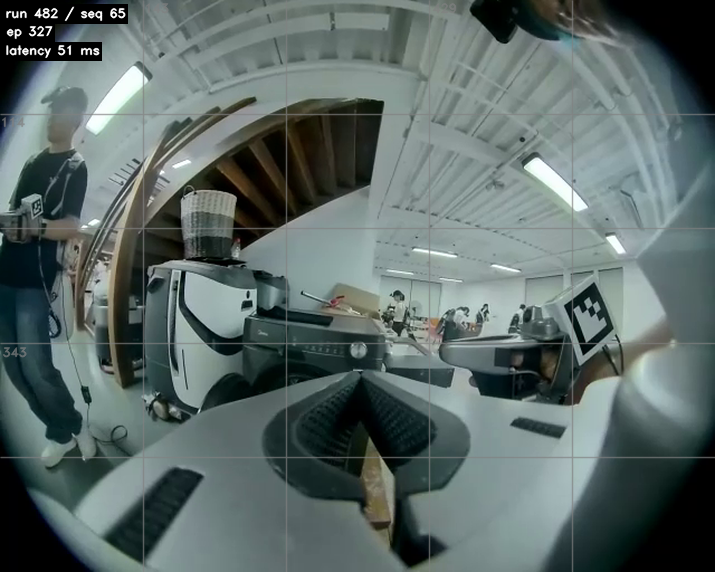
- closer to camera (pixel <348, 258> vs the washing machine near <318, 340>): washing machine near <318, 340>
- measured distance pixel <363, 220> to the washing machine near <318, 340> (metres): 1.90
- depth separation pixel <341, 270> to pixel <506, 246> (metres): 1.25
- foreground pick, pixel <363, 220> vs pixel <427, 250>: pixel <363, 220>
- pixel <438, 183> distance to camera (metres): 1.99
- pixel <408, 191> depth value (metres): 2.30
